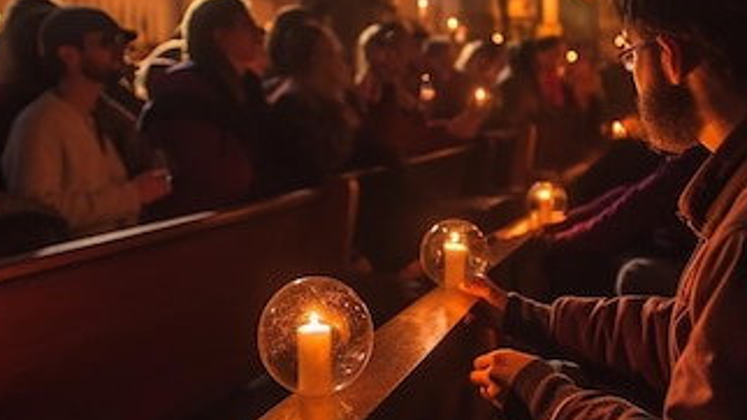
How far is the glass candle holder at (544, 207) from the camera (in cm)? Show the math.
Opposite edges: (543, 180), (543, 228)
Physical span ≈ 19.1 cm
Span in the image = 228 − 180 = 48 px
Focal length ≈ 1080 px
Distance = focal length × physical span / span in the image = 1080 × 19.1 / 48 = 429.8 cm
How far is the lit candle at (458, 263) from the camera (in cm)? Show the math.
Opposite edges: (456, 236), (457, 290)
Physical span ≈ 13.6 cm
Span in the image = √((457 − 456)² + (290 − 236)²) = 54 px
Distance = focal length × physical span / span in the image = 1080 × 13.6 / 54 = 272.0 cm
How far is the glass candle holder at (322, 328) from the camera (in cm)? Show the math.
Opposite edges: (315, 275), (315, 395)
Physical span ≈ 22.3 cm
Span in the image = 395 − 275 = 120 px
Distance = focal length × physical span / span in the image = 1080 × 22.3 / 120 = 200.7 cm
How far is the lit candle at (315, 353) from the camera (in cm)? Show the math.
Opposite edges: (315, 311), (316, 395)
Physical span ≈ 15.0 cm
Span in the image = √((316 − 315)² + (395 − 311)²) = 84 px
Distance = focal length × physical span / span in the image = 1080 × 15.0 / 84 = 192.9 cm
